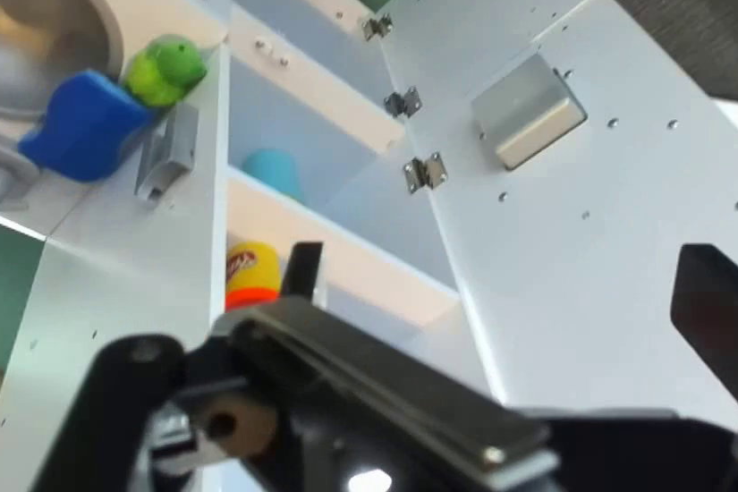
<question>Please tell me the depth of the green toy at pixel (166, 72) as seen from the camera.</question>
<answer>51.0cm</answer>
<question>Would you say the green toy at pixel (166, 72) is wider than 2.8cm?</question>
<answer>yes</answer>
